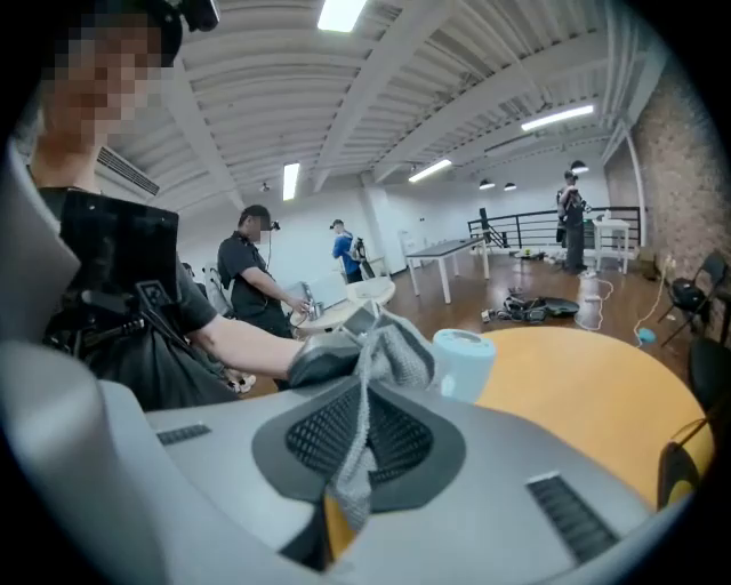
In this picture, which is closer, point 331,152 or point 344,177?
point 331,152

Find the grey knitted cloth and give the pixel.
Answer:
(393,354)

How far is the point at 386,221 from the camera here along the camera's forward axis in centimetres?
447.0

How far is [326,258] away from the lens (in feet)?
13.584

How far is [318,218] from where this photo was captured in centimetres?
392.1

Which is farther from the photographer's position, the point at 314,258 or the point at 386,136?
the point at 314,258

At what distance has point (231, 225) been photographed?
3.048 metres

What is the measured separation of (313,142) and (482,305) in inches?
137.00

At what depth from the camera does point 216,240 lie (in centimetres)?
295.9

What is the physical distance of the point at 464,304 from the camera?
220.9 cm

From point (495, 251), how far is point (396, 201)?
297.9 cm

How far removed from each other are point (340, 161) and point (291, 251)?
229.0 cm

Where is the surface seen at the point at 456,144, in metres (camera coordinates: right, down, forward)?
(2.256, -3.578, 3.180)

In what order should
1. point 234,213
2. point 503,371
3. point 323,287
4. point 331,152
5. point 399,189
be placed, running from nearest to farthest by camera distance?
point 503,371, point 323,287, point 331,152, point 234,213, point 399,189

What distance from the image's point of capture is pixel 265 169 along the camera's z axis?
242.6 centimetres

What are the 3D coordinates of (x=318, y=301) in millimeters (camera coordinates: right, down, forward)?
(-377, 88, 1377)

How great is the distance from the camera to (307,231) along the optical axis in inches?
152.30

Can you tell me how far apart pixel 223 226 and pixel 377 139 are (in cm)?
360.4
